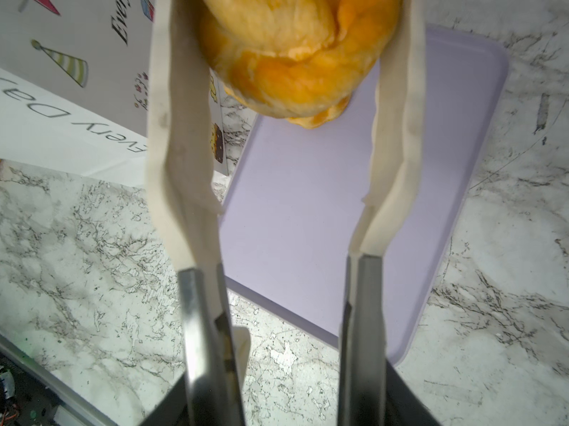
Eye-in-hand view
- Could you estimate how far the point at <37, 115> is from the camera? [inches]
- about 6.1in
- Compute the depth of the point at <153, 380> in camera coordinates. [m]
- about 0.342m
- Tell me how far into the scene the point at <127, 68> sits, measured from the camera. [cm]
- about 18.6cm
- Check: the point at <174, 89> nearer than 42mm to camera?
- no
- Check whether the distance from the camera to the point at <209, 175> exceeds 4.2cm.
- yes
